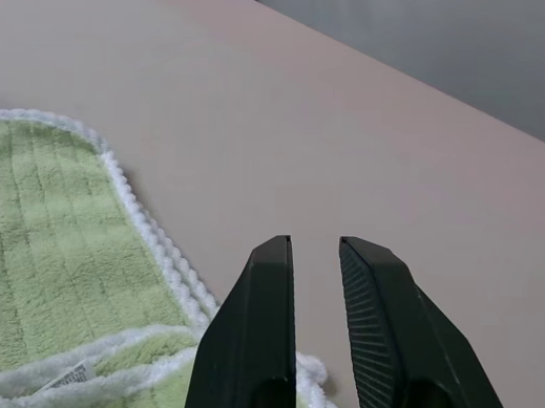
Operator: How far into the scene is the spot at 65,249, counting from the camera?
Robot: 18.8 cm
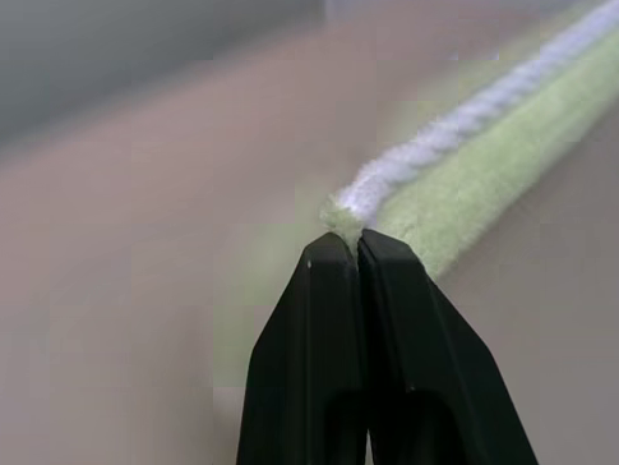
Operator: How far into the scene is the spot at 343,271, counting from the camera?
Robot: 7.6 cm
